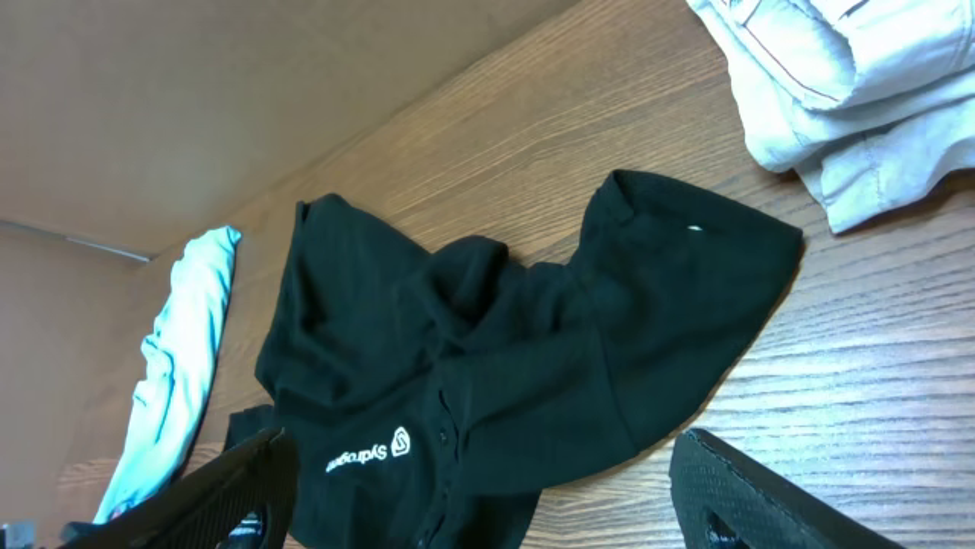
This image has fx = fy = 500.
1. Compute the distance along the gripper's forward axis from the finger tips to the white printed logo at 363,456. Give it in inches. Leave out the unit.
9.4
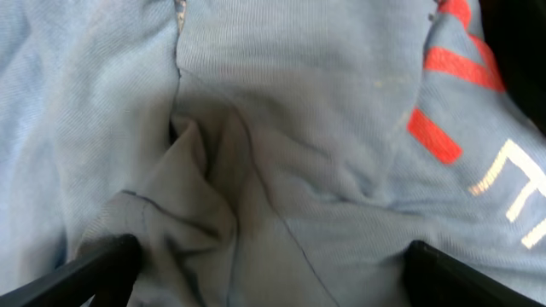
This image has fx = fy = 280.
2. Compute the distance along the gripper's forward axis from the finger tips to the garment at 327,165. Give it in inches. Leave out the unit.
0.6
